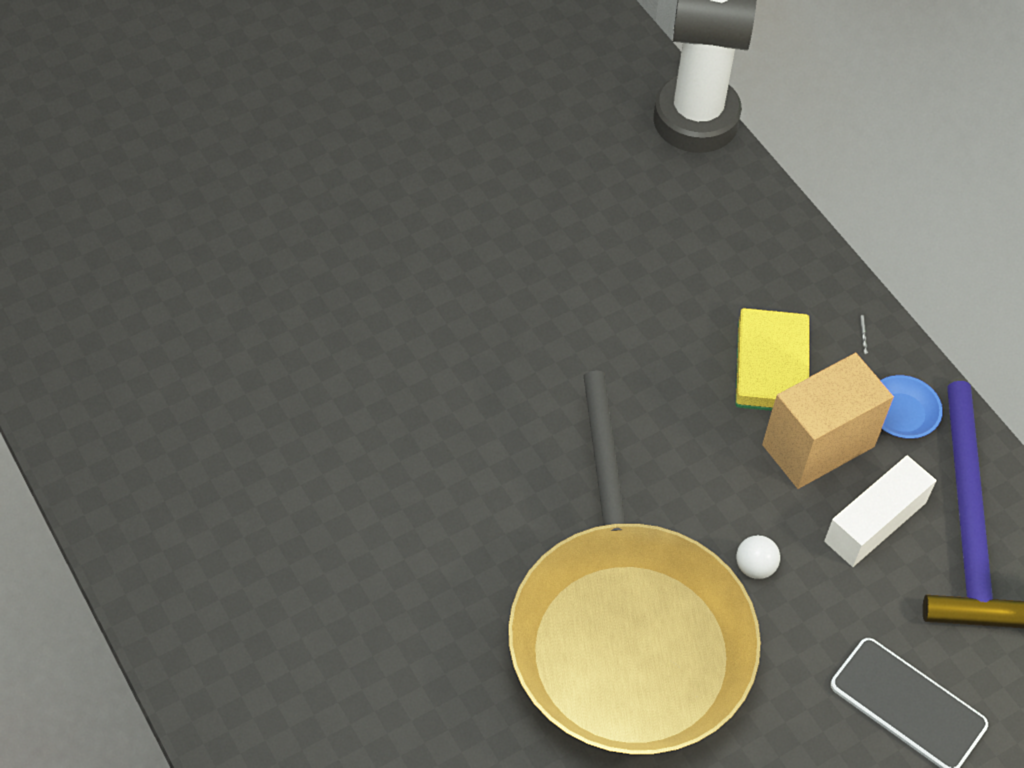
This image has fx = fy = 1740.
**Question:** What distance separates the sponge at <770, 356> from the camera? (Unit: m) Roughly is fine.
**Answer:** ~1.9 metres.

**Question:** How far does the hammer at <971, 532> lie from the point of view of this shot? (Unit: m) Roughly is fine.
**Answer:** ~1.8 metres.

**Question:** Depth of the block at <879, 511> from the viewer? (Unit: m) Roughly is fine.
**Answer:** ~1.7 metres.

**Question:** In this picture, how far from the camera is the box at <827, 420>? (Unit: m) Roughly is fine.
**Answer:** ~1.7 metres.

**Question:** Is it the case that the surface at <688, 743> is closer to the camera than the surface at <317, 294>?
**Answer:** Yes.

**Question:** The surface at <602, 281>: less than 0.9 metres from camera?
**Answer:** No.

